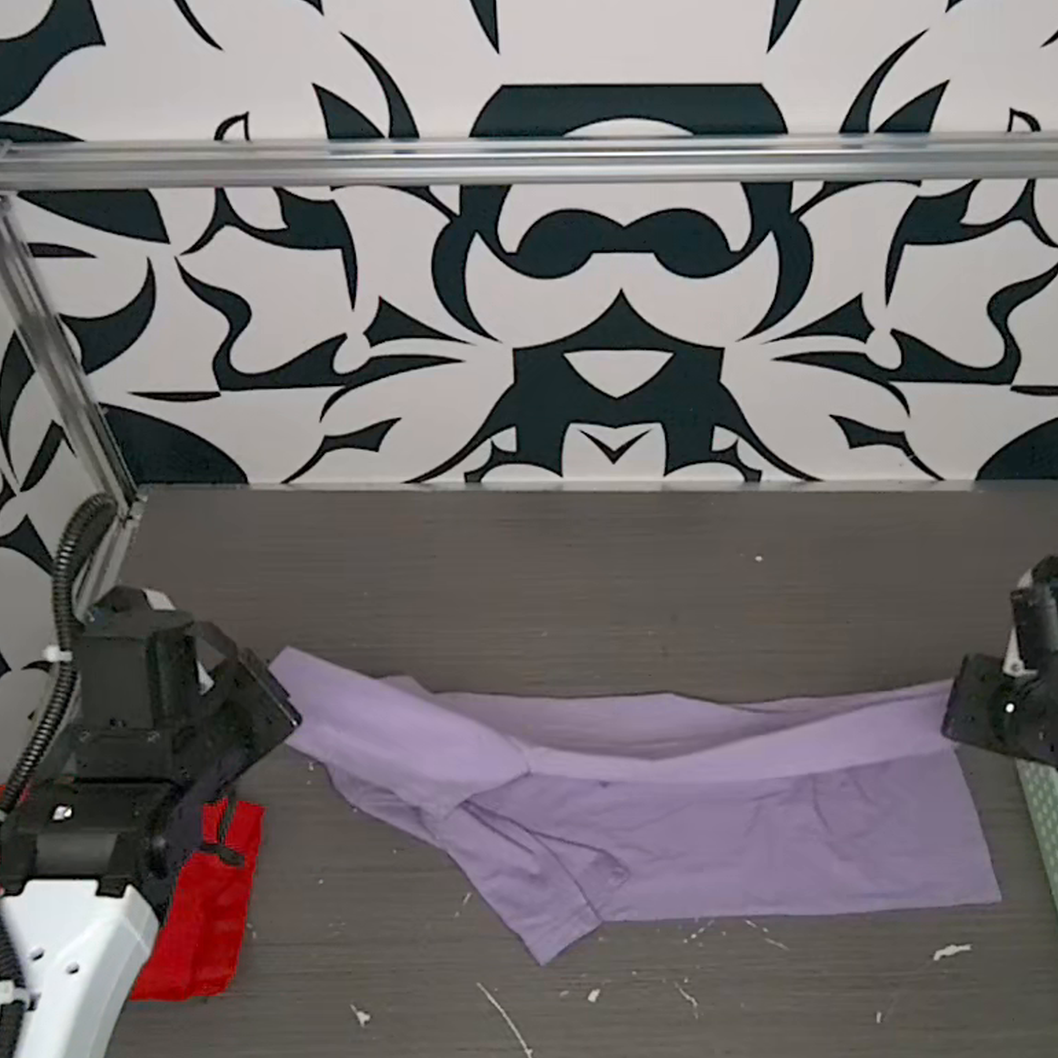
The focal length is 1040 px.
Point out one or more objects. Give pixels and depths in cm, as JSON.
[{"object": "aluminium frame crossbar", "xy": [639, 158], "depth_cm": 91.4}]
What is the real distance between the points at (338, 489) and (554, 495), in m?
0.261
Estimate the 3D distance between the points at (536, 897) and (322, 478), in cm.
61.3
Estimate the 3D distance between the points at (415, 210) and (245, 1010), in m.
0.745
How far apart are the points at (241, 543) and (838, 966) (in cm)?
82.6
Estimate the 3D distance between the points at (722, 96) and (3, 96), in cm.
64.3
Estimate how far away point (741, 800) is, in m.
0.977
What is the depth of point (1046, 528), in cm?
124.2
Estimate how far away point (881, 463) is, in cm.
126.4
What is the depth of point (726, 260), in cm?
105.3
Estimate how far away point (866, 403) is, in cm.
119.4
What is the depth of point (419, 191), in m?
0.998
